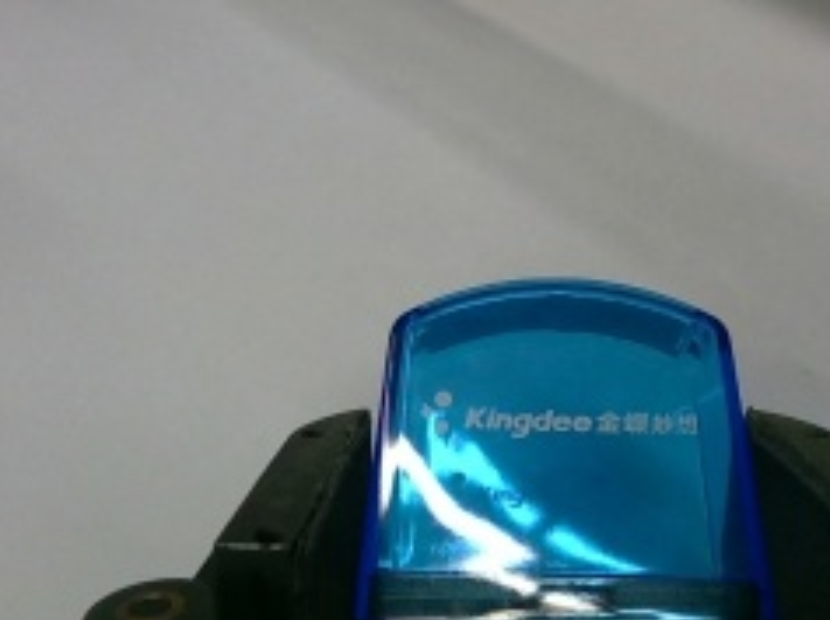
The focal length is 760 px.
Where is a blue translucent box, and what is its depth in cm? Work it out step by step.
Pixel: (569, 590)
Opposite edges: (372, 496), (754, 502)
Apparent size = sqrt((754 - 372)^2 + (502 - 496)^2) = 382 px
Physical size ≈ 4.3 cm
Depth = focal length * physical size / apparent size = 760 * 4.3 / 382 = 8.6 cm
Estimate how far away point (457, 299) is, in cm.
9.5
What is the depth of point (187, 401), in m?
0.152
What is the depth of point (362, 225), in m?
0.166
